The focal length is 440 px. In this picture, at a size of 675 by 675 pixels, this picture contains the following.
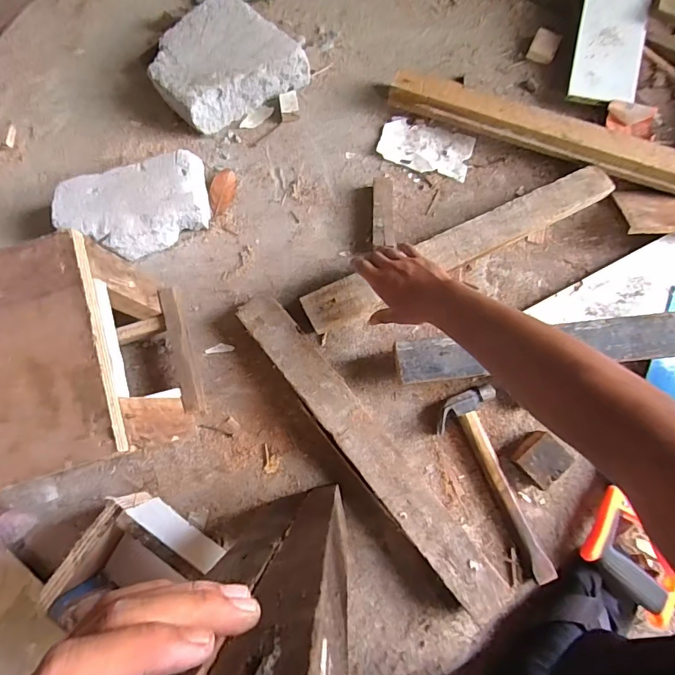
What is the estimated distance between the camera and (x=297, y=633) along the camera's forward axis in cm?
16.6

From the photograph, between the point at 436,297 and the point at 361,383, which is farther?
the point at 361,383

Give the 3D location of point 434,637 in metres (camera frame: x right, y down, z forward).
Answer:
(0.123, 0.377, 0.568)

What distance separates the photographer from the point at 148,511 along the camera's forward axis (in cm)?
54.8

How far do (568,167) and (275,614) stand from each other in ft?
2.39

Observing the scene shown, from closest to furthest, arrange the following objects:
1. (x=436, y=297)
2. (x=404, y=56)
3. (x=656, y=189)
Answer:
(x=436, y=297), (x=656, y=189), (x=404, y=56)

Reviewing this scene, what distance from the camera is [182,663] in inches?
5.86

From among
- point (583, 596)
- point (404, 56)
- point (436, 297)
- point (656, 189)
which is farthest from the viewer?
point (404, 56)

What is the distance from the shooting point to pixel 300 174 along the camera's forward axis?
0.69 m

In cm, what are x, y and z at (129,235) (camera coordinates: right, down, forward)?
(-29.9, -14.7, 62.7)

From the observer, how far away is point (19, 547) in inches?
23.34

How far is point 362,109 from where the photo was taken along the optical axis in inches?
28.14

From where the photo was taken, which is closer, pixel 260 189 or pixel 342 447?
pixel 342 447

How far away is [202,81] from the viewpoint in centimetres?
65.2

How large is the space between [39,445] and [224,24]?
0.66m

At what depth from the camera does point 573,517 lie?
595mm

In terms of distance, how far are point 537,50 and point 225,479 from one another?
0.85m

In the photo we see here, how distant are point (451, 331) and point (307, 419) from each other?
9.79 inches

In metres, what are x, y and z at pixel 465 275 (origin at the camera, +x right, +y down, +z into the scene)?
(0.193, -0.094, 0.656)

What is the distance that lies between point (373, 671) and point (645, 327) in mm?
565

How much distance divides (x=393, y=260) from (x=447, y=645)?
1.616 ft

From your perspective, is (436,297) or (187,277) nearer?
(436,297)

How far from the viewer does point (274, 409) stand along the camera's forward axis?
0.62 m
